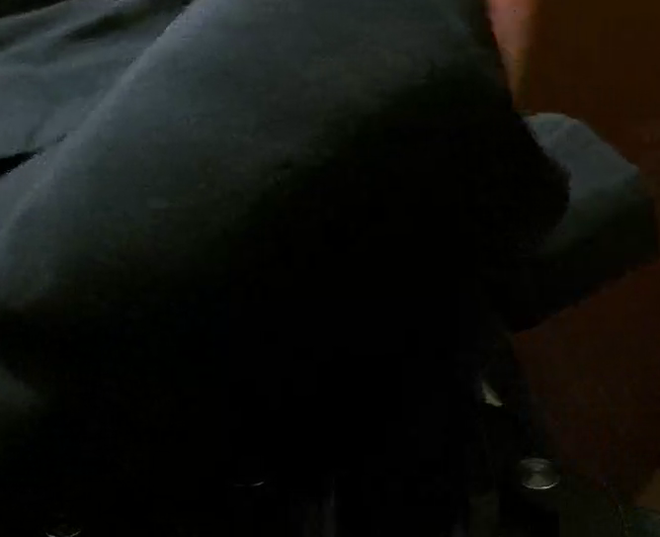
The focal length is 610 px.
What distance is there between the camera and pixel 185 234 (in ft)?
0.201

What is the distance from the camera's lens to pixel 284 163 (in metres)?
0.060

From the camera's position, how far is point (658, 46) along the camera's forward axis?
38.5cm

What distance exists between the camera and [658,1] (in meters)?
0.360

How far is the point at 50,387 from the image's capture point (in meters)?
0.064

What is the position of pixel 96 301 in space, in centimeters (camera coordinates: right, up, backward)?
(-2.5, -0.4, -6.1)

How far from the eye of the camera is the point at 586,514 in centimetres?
7.1

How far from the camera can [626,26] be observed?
0.371 metres

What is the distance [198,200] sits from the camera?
6.1cm

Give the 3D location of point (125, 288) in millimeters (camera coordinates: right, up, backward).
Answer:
(-21, -2, -62)

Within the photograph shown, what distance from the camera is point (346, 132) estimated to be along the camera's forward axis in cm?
6.0
